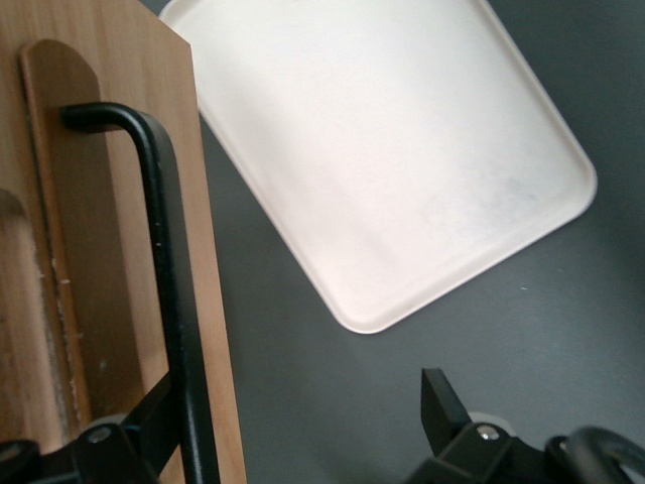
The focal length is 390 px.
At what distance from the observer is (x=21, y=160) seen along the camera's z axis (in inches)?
4.69

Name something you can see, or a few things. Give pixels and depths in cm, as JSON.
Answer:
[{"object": "handle", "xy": [172, 282], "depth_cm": 12.6}]

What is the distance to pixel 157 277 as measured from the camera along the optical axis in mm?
125

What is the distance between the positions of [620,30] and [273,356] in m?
0.447

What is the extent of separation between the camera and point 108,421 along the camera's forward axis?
4.03 inches

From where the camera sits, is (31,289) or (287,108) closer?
(31,289)

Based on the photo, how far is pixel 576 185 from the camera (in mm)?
355

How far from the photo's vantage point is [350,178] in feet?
1.257

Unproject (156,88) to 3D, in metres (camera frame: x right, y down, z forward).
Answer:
(-0.085, -0.077, 0.193)

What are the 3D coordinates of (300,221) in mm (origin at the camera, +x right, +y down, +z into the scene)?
(-27, -22, 395)

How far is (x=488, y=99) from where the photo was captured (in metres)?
0.357

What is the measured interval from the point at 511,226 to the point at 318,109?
21.7 centimetres

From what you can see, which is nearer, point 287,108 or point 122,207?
point 122,207

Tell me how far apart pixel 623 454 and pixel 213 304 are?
18.2 cm

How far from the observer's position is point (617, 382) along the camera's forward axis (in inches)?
14.53

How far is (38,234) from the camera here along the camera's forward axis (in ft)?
0.400

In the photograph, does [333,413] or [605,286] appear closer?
[605,286]

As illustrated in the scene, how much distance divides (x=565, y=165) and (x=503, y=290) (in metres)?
0.129
